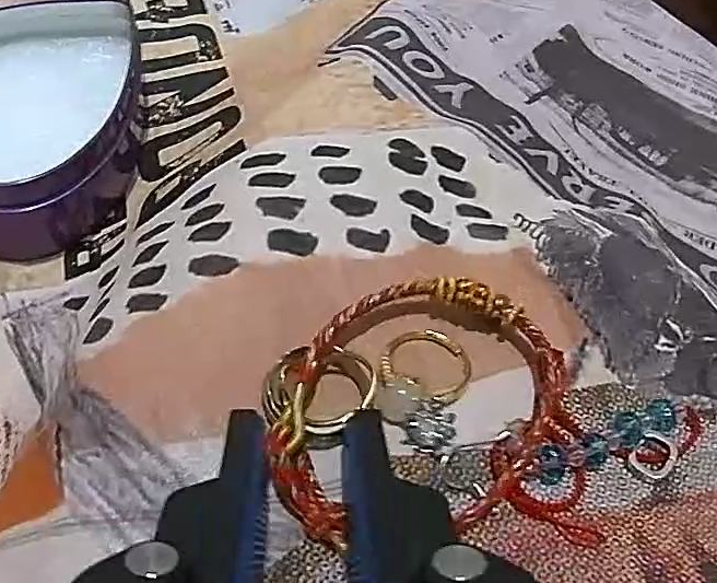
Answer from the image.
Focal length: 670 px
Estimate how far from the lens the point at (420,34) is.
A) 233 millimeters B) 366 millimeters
A) 233 millimeters
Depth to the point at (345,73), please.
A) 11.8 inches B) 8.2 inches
B) 8.2 inches
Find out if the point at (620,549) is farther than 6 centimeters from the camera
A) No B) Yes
B) Yes
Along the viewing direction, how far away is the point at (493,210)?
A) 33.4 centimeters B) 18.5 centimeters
B) 18.5 centimeters
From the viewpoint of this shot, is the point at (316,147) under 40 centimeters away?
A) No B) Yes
B) Yes
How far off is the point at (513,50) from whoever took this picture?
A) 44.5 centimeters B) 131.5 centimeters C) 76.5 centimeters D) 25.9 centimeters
D) 25.9 centimeters
